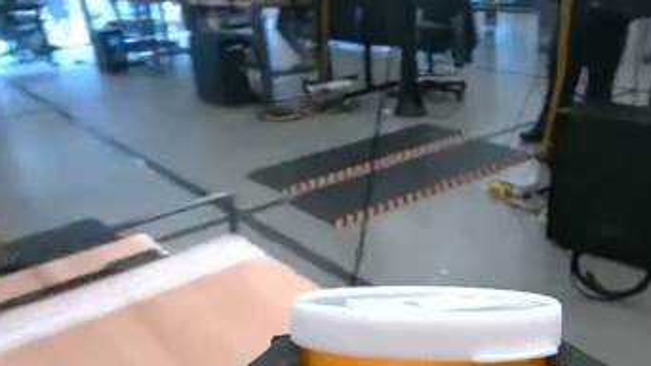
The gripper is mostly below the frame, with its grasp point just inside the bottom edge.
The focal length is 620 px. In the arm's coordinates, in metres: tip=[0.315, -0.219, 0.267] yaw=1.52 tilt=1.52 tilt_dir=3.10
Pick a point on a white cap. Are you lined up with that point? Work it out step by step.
White cap: at (408, 325)
Spot straight below the gripper: (429, 359)
Error right in the image ≈ -0.004 m
Error up in the image ≈ -0.018 m, after correcting for the viewing angle (in raw pixels, the point is above the landing spot)
Image right, in the arm's axes = (cos(yaw), sin(yaw)) = (cos(1.52), sin(1.52)) = (0.051, 0.999)
Image up, in the arm's axes = (-sin(yaw), cos(yaw)) = (-0.999, 0.051)
Move = error right · image right + error up · image up = -0.004 · (0.051, 0.999) + (-0.018) · (-0.999, 0.051) = (0.018, -0.005) m
New position = tip + move = (0.315, -0.219) + (0.018, -0.005) = (0.333, -0.224) m
Length of the move = √(0.018² + (-0.005)²) = 0.019 m
Lined up (within 0.02 m)? 0.019 < 0.02, so yes
